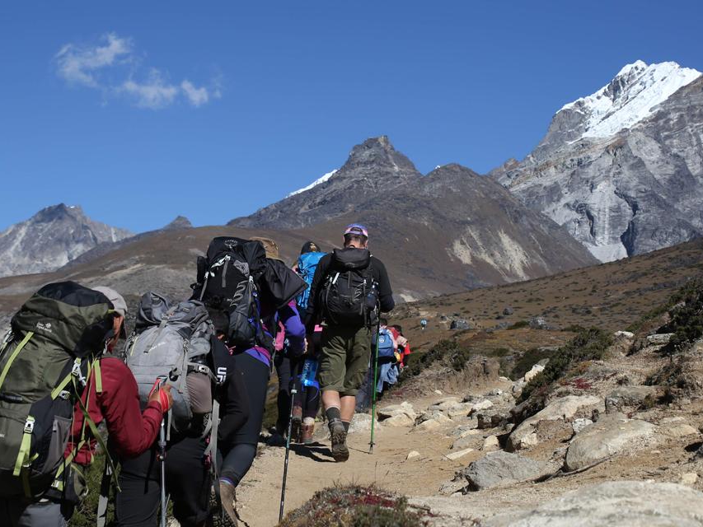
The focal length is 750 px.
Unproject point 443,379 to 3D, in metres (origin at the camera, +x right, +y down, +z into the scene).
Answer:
(1.91, 2.40, 15.54)

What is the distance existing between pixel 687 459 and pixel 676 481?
0.57 meters

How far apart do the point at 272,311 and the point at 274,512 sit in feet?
6.14

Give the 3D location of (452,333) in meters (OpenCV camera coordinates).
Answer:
(4.13, 2.87, 30.54)

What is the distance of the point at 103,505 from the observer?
3870mm

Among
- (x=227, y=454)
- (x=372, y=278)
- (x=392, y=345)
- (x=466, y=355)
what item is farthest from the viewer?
(x=466, y=355)

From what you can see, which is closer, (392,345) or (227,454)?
(227,454)

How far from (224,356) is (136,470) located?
745mm

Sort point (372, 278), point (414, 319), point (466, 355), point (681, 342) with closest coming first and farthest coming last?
point (372, 278) → point (681, 342) → point (466, 355) → point (414, 319)

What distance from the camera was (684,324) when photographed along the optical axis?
9698 mm

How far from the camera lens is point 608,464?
18.2ft

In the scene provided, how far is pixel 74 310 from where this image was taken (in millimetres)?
3310

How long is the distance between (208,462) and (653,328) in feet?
31.5

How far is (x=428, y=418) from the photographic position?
35.8ft

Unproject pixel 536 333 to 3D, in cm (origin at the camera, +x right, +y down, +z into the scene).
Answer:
(544, 207, 2195)

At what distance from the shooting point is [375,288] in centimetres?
725

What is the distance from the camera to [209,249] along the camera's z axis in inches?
207

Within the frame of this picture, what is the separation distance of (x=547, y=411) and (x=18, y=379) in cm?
593

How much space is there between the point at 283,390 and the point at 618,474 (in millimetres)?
4229

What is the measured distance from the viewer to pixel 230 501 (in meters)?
4.53

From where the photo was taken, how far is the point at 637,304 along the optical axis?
2367 inches

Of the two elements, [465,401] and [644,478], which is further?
[465,401]
